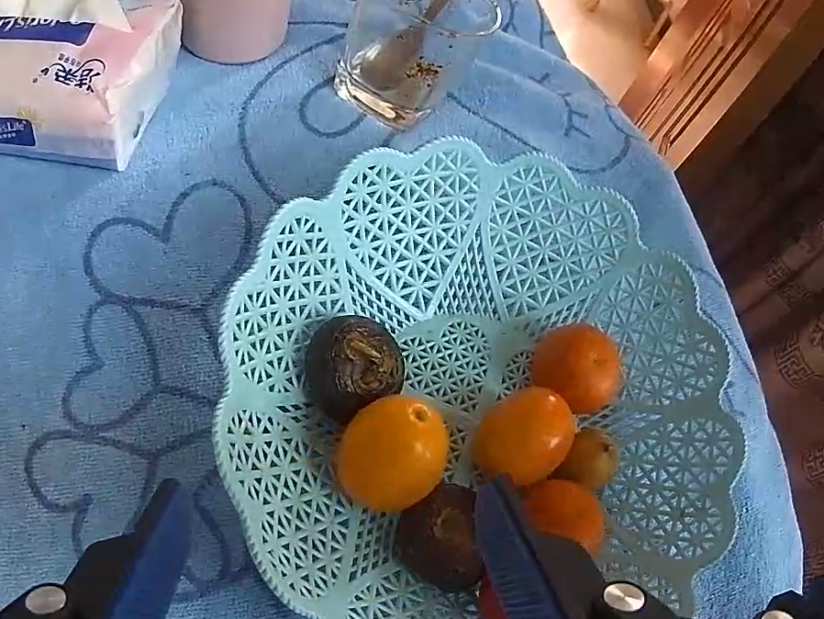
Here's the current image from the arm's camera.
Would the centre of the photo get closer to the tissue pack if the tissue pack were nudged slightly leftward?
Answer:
No
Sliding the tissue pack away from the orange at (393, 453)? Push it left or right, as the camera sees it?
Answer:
Left
